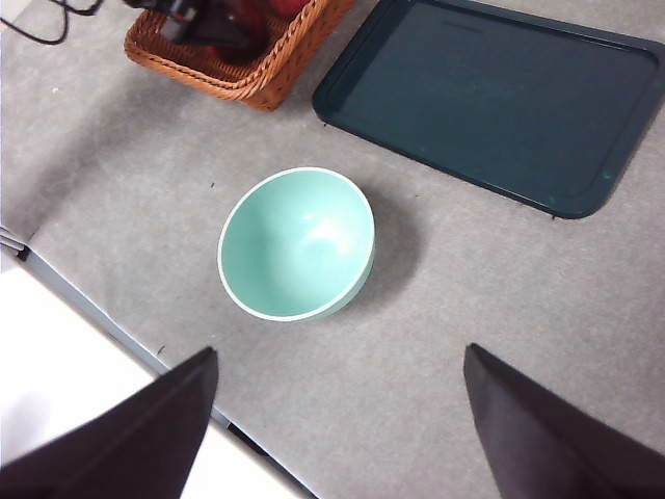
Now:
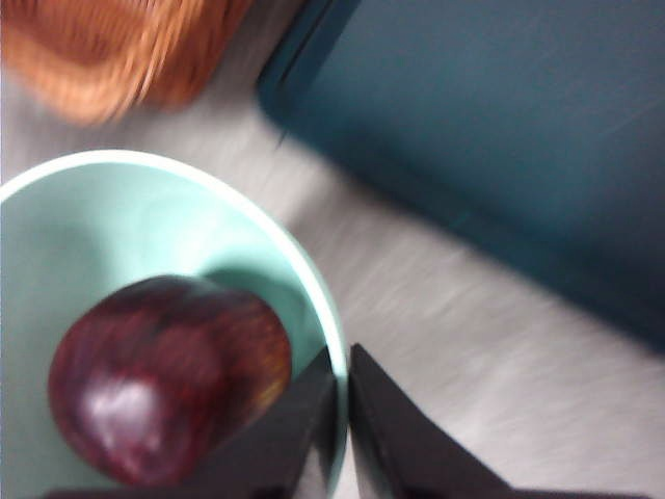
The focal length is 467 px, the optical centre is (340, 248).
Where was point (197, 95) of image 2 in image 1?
[278, 105]
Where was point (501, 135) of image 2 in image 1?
[442, 114]
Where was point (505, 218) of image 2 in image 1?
[444, 152]
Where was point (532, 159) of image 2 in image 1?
[458, 124]
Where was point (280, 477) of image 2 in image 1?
on the gripper
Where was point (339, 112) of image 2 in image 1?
[358, 108]
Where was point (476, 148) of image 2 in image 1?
[430, 120]
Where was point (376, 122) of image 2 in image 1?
[378, 111]
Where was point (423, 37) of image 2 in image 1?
[403, 71]
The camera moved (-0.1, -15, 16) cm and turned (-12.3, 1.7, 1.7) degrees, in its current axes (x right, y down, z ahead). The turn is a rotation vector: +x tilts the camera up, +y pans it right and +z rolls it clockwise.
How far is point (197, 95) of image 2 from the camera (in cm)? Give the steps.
In image 1: (278, 105)
Lens distortion: small
With the camera's turn undone = (278, 105) rotated by (12.3, -1.7, -1.7) degrees = (251, -13)
Parallax in y = -13 − 95 = -108 px
Pixels from centre = -13 − 248 = -261 px
Depth = (focal length × move down − pixels from centre × move ahead) ÷ parallax = (467 × (-15) − (-261) × 16) ÷ (-108) = (-7005 − (-4176)) ÷ (-108) = -2829 ÷ (-108) = 26.2 cm
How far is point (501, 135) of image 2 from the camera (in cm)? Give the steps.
In image 1: (442, 114)
Lens distortion: small
With the camera's turn undone = (442, 114) rotated by (12.3, -1.7, -1.7) degrees = (430, -5)
Parallax in y = -5 − 135 = -140 px
Pixels from centre = -5 − 248 = -253 px
Depth = (focal length × move down − pixels from centre × move ahead) ÷ parallax = (467 × (-15) − (-253) × 16) ÷ (-140) = (-7005 − (-4048)) ÷ (-140) = -2957 ÷ (-140) = 21.1 cm
